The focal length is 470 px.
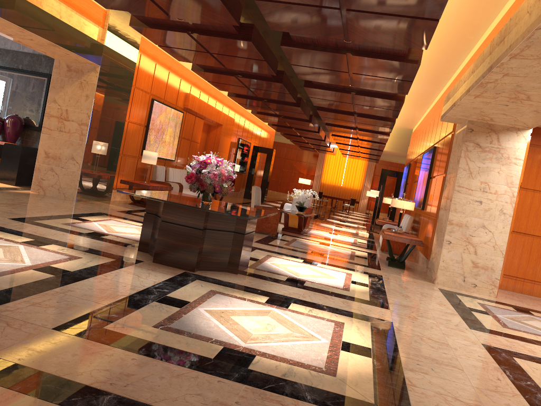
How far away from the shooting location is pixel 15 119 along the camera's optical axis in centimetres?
1044

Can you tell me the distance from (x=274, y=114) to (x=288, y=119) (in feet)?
1.69

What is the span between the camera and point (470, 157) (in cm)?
758

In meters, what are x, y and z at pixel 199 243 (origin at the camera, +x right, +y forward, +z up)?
(-0.80, 5.27, -0.67)

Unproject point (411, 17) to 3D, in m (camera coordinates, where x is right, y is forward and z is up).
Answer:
(1.60, 5.29, 1.88)

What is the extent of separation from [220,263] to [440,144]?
628 centimetres

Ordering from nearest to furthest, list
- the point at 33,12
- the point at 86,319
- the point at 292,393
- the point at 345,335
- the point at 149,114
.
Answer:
the point at 292,393
the point at 86,319
the point at 345,335
the point at 33,12
the point at 149,114

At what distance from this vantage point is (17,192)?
29.8 feet

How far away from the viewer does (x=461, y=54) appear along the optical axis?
8878mm

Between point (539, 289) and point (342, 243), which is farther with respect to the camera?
point (342, 243)

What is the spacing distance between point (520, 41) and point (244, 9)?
5709mm

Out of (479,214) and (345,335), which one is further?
(479,214)

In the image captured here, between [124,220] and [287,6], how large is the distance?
15.2ft

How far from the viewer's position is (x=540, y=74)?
4675 mm

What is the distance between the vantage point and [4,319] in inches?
119

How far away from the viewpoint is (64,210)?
7993 mm

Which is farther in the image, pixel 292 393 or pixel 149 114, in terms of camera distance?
pixel 149 114

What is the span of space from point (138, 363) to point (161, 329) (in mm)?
614

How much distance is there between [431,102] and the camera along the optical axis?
1339 centimetres

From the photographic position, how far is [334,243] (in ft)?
34.8

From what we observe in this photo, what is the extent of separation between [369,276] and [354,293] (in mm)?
1518

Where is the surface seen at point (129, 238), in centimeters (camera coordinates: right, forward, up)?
(-199, 659, -76)

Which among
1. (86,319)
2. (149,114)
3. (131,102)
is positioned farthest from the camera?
(149,114)
